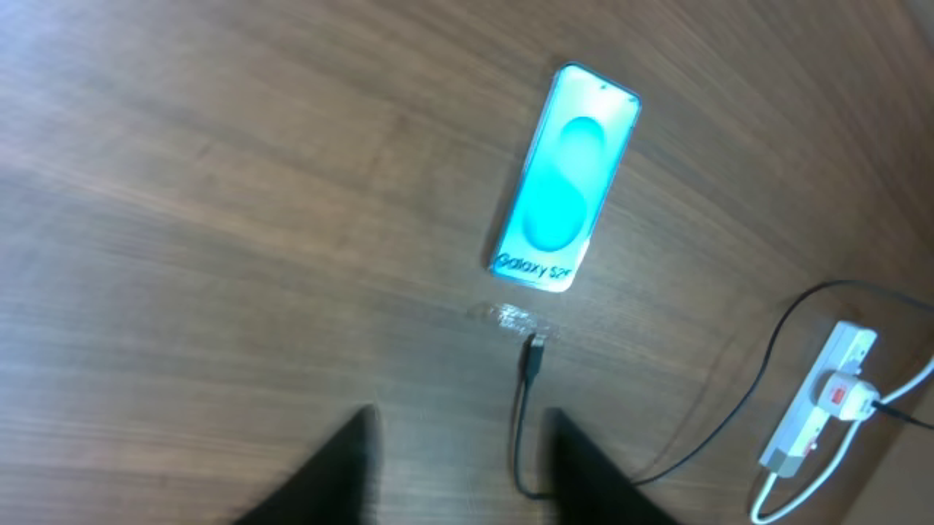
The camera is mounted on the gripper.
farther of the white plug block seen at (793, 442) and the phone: The white plug block
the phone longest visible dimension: 15 centimetres
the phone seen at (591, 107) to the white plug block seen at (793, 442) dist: 52 centimetres
